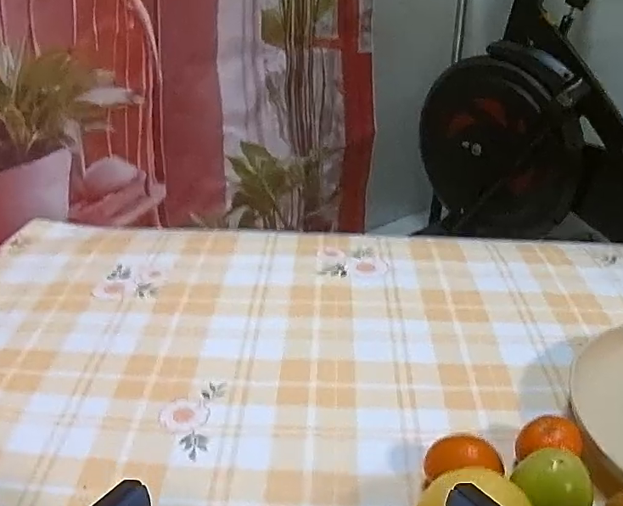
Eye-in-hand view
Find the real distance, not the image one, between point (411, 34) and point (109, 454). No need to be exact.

Roughly 151 centimetres.

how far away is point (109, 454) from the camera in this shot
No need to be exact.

Roughly 33 centimetres.

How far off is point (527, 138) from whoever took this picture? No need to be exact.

Roughly 139 centimetres.

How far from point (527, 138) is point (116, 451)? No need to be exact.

Roughly 128 centimetres.

